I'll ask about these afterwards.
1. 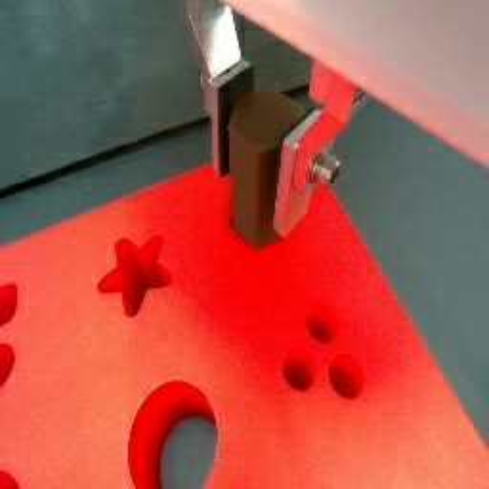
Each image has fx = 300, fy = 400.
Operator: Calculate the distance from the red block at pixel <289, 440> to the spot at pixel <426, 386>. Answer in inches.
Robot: About 2.4 inches
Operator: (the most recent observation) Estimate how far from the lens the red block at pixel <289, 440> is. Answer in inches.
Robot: About 4.6 inches
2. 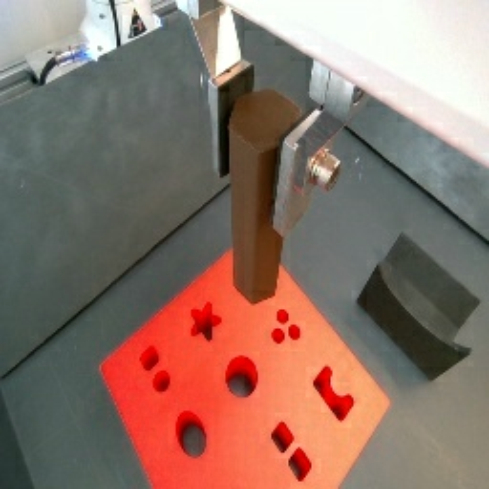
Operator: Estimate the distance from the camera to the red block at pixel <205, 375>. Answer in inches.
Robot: About 12.9 inches
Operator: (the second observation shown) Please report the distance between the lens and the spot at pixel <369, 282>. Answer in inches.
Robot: About 15.5 inches
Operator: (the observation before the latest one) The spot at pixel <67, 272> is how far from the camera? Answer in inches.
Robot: About 6.1 inches
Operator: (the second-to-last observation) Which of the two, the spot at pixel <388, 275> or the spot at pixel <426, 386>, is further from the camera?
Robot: The spot at pixel <388, 275>
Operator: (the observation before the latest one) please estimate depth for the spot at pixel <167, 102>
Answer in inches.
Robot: About 10.5 inches
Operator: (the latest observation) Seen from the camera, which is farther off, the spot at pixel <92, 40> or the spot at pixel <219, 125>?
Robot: The spot at pixel <92, 40>
